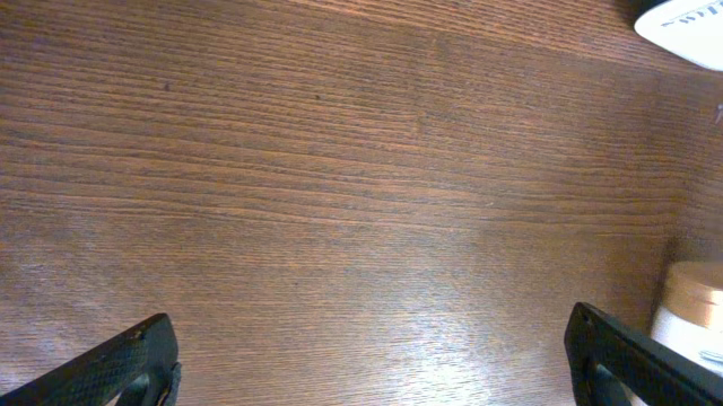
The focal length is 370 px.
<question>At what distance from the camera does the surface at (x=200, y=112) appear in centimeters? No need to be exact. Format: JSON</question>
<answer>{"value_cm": 17}</answer>
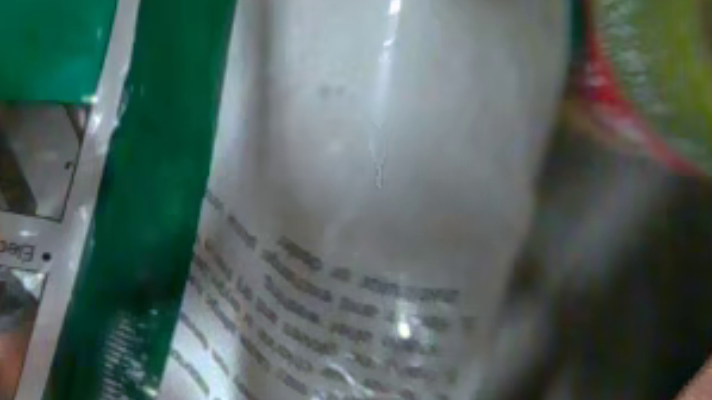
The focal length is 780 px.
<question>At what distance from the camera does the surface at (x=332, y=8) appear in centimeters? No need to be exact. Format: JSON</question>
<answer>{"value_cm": 10}</answer>
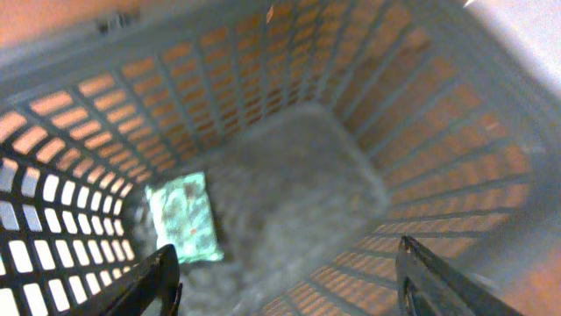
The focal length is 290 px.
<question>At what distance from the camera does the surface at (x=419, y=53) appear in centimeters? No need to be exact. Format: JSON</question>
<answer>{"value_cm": 29}</answer>
